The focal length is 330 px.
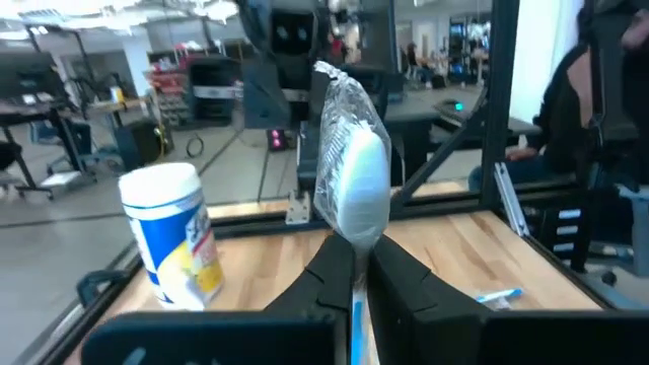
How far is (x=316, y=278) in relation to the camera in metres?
0.071

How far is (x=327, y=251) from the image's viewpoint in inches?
3.43

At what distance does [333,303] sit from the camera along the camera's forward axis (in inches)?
2.38

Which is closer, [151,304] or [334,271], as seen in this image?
[334,271]

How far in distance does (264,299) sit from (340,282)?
46.6cm

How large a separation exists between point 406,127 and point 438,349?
116.8cm

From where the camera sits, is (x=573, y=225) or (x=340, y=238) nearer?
(x=340, y=238)

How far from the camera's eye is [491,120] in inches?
23.62

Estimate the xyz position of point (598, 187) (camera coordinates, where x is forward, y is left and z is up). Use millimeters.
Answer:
(650, -544, -3)

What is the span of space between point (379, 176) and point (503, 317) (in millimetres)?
54

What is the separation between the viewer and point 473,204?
0.696 metres

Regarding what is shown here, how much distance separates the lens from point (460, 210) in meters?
0.701

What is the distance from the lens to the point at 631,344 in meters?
0.036

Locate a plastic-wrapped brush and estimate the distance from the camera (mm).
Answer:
[353, 173], 85 mm

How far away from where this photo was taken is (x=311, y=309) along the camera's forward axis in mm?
59

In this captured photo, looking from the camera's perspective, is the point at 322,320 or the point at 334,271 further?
the point at 334,271

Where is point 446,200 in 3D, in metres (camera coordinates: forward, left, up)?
(0.734, -0.267, -0.033)

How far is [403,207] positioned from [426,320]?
0.686 m
